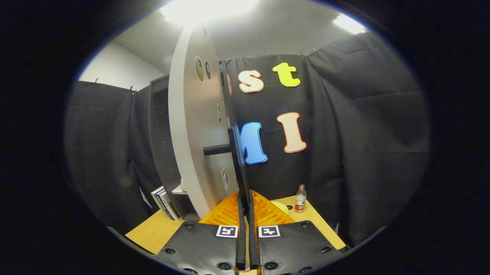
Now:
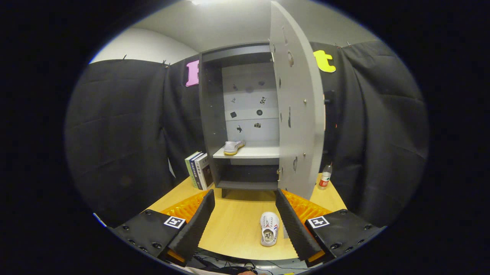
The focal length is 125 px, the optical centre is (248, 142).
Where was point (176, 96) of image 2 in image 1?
[141, 127]
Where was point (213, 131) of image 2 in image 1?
[169, 167]
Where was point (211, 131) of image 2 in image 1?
[167, 168]
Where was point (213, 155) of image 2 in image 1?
[172, 191]
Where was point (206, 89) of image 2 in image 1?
[157, 122]
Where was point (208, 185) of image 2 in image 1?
[178, 216]
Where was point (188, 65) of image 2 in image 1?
hidden
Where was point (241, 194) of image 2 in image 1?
hidden
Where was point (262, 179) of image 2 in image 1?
hidden
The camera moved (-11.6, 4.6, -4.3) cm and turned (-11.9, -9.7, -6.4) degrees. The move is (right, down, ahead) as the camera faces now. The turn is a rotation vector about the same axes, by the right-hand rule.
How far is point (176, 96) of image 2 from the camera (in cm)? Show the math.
In image 1: (141, 127)
Lens distortion: too large to triangulate
Depth ≈ 86.2 cm
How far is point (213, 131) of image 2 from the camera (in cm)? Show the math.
In image 1: (169, 167)
Lens distortion: too large to triangulate
Depth ≈ 61.6 cm
